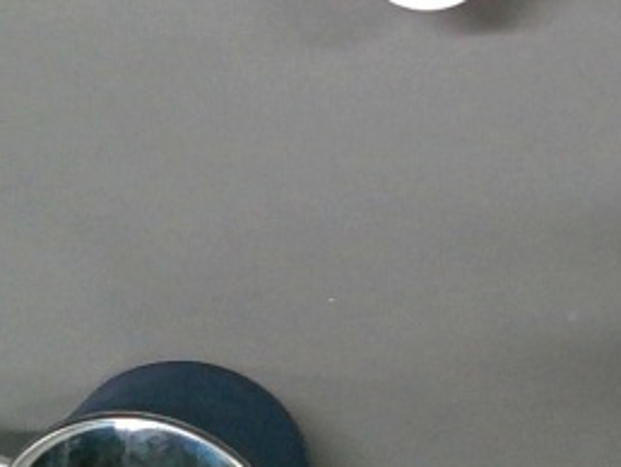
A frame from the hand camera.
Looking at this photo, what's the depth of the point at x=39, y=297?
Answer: 61.2cm
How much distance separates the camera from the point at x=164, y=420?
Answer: 52.9cm
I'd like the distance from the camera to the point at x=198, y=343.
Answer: 59.8cm
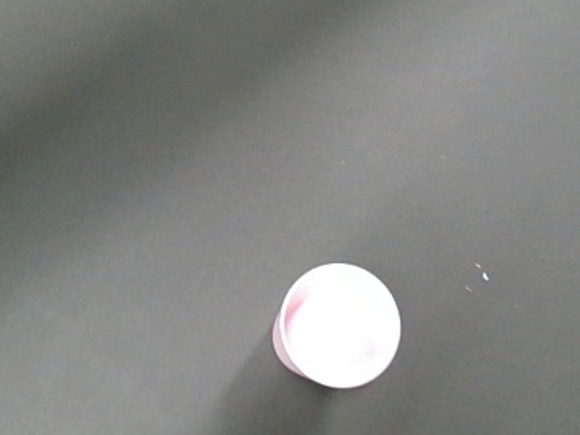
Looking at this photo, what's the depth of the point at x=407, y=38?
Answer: 55.0cm
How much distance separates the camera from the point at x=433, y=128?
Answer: 53.1cm
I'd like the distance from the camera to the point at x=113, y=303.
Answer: 43.9cm
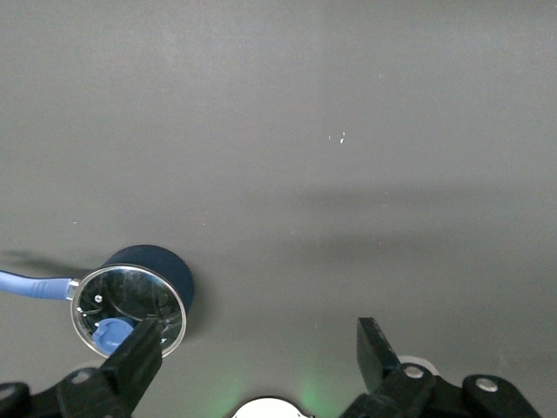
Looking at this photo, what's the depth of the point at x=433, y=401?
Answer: 9.9cm
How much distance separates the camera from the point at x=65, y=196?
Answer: 53.3cm
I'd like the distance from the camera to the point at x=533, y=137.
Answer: 51.1cm
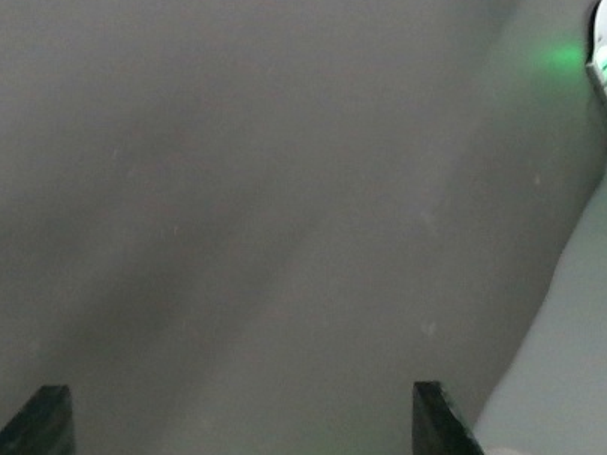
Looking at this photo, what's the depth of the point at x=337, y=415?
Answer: 68.3cm
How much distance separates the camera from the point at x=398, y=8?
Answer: 67.5cm
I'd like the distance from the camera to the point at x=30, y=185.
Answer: 42.9cm
